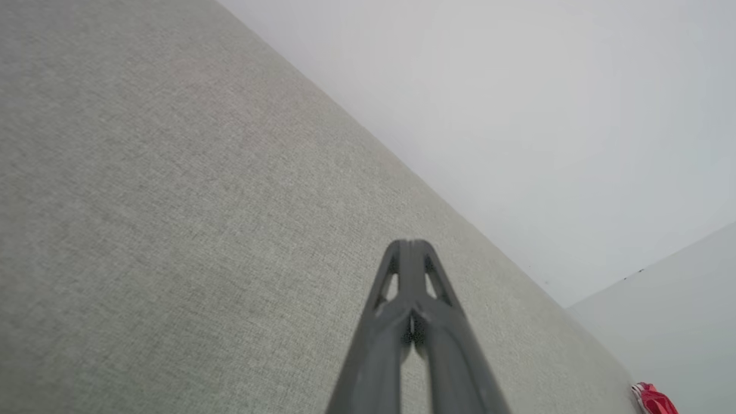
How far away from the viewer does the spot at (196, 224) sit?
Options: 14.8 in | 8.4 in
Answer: 8.4 in
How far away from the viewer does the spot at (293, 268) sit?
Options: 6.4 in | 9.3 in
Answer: 9.3 in
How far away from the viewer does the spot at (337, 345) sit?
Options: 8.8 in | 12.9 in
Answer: 8.8 in
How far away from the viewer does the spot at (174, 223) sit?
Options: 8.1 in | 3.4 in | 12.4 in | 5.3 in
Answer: 8.1 in
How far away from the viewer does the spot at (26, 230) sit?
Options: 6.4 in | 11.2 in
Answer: 6.4 in
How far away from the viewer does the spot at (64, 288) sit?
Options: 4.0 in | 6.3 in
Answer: 6.3 in
